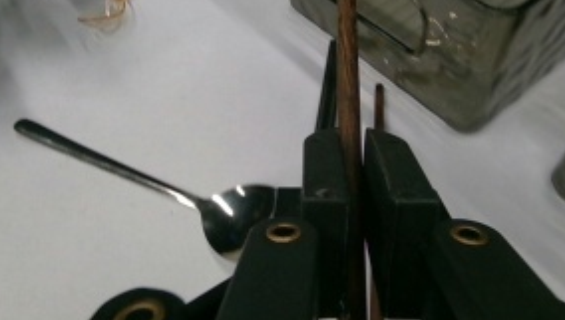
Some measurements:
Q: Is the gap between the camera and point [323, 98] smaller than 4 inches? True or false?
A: false
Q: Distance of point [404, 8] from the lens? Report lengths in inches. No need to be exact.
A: 9 inches
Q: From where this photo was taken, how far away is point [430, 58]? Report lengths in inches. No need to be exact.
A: 7 inches
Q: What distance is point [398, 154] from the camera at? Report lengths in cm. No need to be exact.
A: 9 centimetres
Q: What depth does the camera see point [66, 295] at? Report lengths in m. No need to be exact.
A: 0.20 metres
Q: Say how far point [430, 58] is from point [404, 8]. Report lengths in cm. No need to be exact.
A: 5 centimetres
